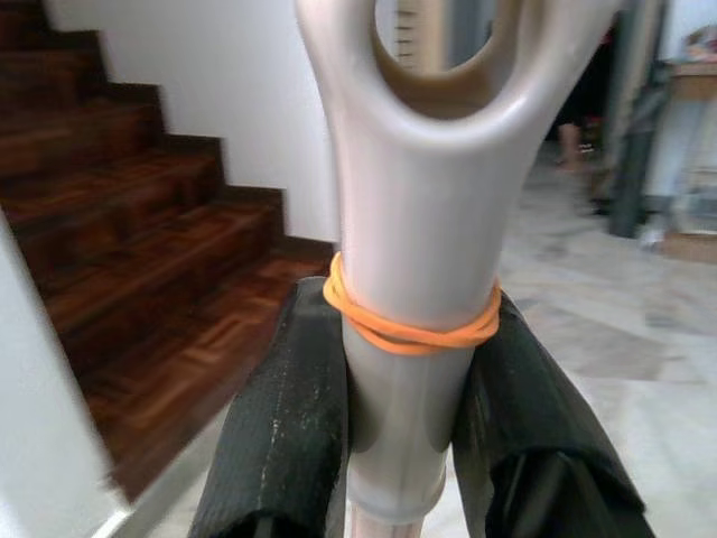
camera to the grey broom handle at x=420, y=258 distance pls
Answer: about 6 cm
camera to the spot at x=361, y=506 distance pls
Answer: about 9 cm
camera to the spot at x=370, y=386 distance pls
Answer: about 7 cm
camera to the spot at x=372, y=281 distance pls
Answer: about 6 cm
camera to the spot at x=437, y=327 distance pls
Answer: about 6 cm
camera to the spot at x=392, y=451 distance pls
Answer: about 8 cm
From this vantage point, how far off is the spot at x=353, y=454?
Answer: about 8 cm
